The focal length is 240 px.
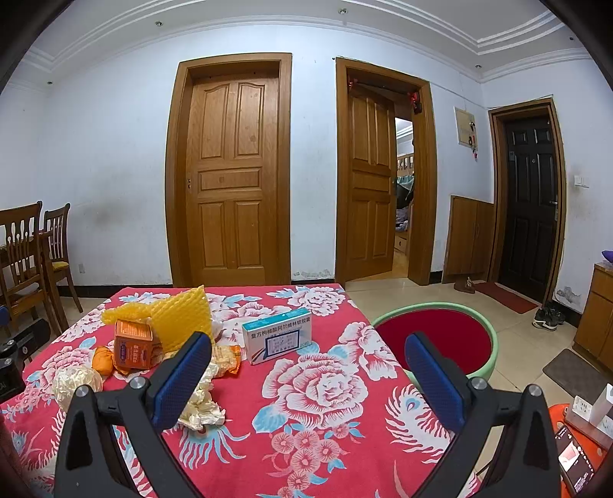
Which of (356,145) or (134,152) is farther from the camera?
(356,145)

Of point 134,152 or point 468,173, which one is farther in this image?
point 468,173

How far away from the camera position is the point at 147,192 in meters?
1.454

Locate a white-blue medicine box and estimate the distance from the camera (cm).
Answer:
(279, 335), 27.2 cm

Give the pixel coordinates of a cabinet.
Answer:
(596, 322)

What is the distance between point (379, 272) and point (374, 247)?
0.309 meters

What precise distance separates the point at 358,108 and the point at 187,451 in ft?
7.943

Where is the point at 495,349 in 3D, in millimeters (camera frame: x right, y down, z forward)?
(290, 128, 260)

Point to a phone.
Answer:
(575, 456)

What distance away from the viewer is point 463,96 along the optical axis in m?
1.577

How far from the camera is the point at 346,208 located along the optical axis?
175.7 centimetres

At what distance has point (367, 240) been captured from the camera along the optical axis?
2.226 m

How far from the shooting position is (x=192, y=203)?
173.9cm

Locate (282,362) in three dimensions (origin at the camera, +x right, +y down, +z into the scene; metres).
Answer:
(-0.031, 0.115, 0.266)

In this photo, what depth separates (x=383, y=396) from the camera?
0.669 feet

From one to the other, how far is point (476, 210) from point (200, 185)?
8.545 feet

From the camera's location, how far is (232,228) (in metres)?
1.853

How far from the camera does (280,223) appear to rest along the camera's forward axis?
170.3 centimetres

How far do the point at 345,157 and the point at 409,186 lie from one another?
2151mm

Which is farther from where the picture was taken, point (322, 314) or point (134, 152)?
point (134, 152)
